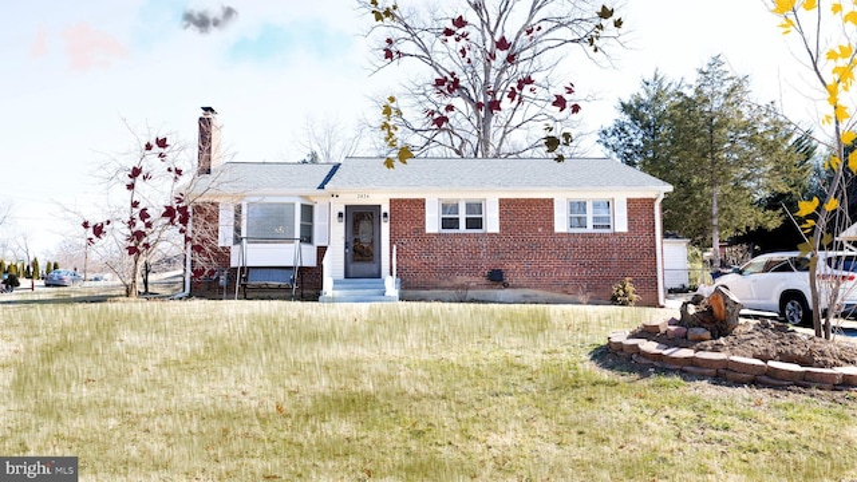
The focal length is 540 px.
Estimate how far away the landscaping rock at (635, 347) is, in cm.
602.0
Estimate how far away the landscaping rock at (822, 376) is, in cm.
496.5
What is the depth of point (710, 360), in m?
5.34
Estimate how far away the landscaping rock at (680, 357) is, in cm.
552.1
